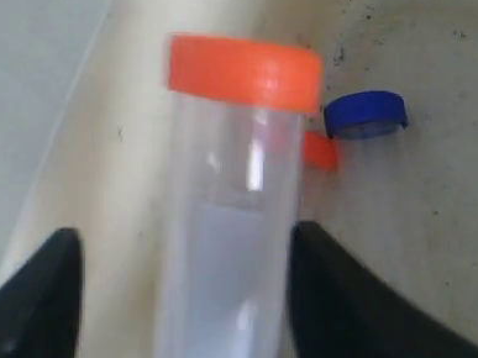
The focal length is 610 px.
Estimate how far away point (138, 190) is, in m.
0.238
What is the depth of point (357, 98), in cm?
27.3
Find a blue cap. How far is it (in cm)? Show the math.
Position in the image: (368, 114)
Opposite edges: (325, 122), (406, 107)
Size in pixels = √((406 − 325)² + (122 − 107)²) = 82 px
Real size ≈ 3.6 cm
Depth = focal length × real size / size in pixels = 610 × 3.6 / 82 = 26.8 cm
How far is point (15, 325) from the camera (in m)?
0.079
